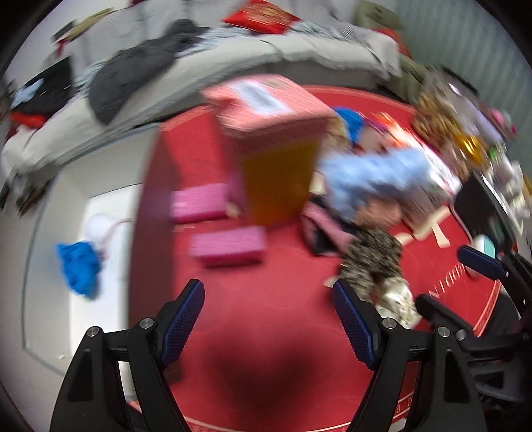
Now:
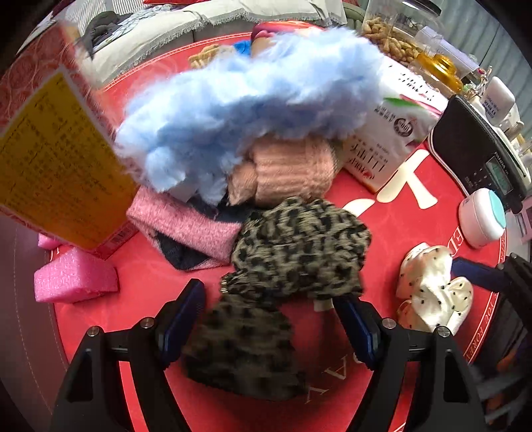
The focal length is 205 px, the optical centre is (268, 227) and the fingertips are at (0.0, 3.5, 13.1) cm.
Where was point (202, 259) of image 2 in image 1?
[330, 250]
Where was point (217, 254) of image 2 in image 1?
[343, 248]
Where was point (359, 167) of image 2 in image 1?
[407, 216]
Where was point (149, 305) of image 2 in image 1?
[288, 275]
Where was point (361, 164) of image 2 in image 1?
[409, 215]
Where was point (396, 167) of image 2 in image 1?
[427, 219]
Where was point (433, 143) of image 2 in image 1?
[453, 204]
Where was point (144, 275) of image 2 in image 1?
[285, 255]
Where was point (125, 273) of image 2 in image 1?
[270, 252]
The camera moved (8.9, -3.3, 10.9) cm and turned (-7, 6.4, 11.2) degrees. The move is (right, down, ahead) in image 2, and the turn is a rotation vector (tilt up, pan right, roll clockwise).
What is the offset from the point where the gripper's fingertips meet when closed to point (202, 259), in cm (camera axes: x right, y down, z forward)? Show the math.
In image 1: (330, 250)
Lens distortion: small
With the camera's turn undone = (330, 250) rotated by (7, -6.4, -11.2) degrees = (306, 215)
Disparity in x = 306 − 202 = 104 px
Pixels from centre = 306 − 268 = 38 px
Depth = (focal length × move right − pixels from centre × move ahead) / disparity = (205 × 8.9 − 38 × 10.9) / 104 = (1824.5 − 414.2) / 104 = 1410.3 / 104 = 13.6 cm
Right of the camera ≈ -4.6 cm
Down from the camera ≈ 2.3 cm
From the fingertips = (right, down, depth) − fingertips = (-4.6, 2.3, 13.6) − (0.0, 3.5, 13.1) = (-4.6, -1.2, 0.5) cm
Would closing now pinch that exact spot? maybe
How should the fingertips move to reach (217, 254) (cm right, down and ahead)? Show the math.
In image 1: (343, 248)
Lens distortion: too large to triangulate
Depth by eye ≈ 11.8 cm
Right of the camera = (x − centre x) × depth / focal length = (217 − 268) × 11.8 / 205 = -2.9 cm
Down from the camera = (y − centre y) × depth / focal length = (254 − 227) × 11.8 / 205 = 1.6 cm
From the fingertips = (right, down, depth) − fingertips = (-2.9, 1.6, 11.8) − (0.0, 3.5, 13.1) = (-2.9, -1.9, -1.3) cm
Would closing now pinch that exact spot? no
